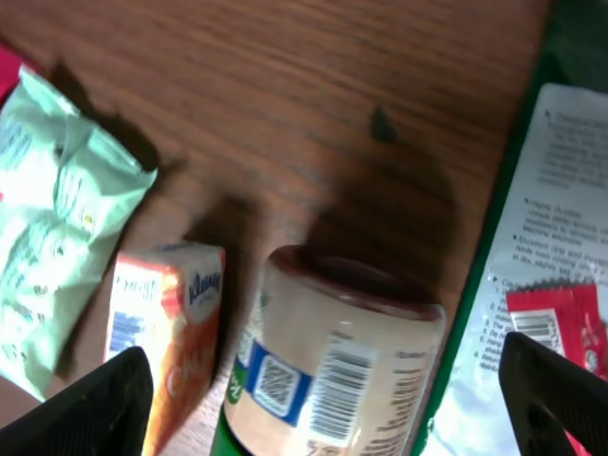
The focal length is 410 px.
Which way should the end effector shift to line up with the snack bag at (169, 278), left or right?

Pretty sure it's left.

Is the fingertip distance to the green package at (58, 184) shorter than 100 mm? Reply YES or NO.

NO

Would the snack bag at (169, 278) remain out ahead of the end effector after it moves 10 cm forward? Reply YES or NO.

NO

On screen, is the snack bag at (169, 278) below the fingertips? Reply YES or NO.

NO.

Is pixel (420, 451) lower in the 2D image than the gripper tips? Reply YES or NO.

YES.

